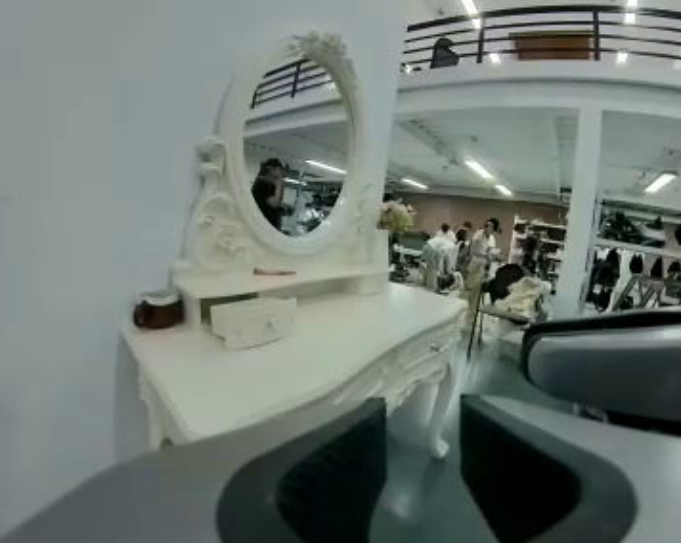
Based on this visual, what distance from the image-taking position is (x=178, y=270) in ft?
2.19

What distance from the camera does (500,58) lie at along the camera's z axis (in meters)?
2.42

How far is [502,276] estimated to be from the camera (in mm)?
2295

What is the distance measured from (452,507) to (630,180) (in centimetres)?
509.0

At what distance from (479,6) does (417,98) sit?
2.18 m

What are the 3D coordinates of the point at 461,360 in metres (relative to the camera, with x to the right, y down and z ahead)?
(0.980, 0.759, 2.194)

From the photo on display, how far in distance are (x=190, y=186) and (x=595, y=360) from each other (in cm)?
79.0

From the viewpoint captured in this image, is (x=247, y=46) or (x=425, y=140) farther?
(x=425, y=140)

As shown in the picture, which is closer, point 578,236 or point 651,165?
point 578,236

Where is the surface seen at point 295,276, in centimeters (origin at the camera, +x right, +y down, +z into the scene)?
(-12.6, 1.3, 82.5)

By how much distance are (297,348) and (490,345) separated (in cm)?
250.5

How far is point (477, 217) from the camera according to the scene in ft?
15.70

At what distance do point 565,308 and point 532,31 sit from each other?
3.04 metres

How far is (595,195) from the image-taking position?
1.85m

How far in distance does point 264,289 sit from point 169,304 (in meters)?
0.21

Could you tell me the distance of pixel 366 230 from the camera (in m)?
1.15

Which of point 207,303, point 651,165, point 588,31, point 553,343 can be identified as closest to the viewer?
point 553,343

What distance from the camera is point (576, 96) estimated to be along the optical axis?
70.12 inches

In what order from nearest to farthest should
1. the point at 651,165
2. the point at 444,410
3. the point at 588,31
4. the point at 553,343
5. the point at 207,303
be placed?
the point at 553,343 < the point at 207,303 < the point at 444,410 < the point at 588,31 < the point at 651,165

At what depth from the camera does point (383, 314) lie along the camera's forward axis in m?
0.84

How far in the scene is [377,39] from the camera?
98.5cm

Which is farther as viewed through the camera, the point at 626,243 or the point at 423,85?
the point at 423,85

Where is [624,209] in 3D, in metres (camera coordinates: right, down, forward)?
(2.721, -0.617, 1.902)
